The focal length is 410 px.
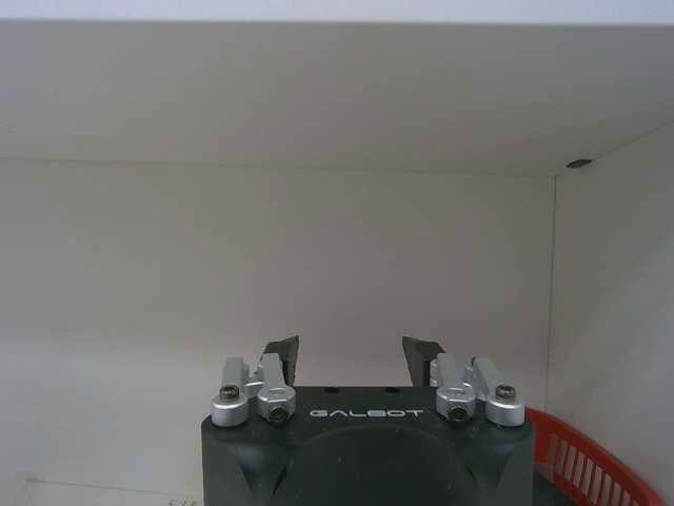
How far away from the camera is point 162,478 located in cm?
40.7

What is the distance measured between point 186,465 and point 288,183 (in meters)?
0.296

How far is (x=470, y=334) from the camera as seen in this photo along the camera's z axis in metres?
0.394

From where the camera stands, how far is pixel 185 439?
406 mm

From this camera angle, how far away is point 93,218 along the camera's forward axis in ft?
1.380

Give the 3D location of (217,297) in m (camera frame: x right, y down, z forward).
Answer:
(-0.114, 0.042, 0.410)

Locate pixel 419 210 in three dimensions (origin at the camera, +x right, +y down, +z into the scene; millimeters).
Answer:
(85, -44, 399)

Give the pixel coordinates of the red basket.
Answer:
(590, 464)

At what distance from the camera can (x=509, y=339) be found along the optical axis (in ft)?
1.284

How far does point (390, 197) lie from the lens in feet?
1.318

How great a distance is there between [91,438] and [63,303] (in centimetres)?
14.0

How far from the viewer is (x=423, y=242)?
0.399 m

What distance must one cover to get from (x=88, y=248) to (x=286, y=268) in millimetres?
206

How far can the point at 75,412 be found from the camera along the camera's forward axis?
0.417 metres

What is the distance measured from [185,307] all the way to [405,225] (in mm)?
232
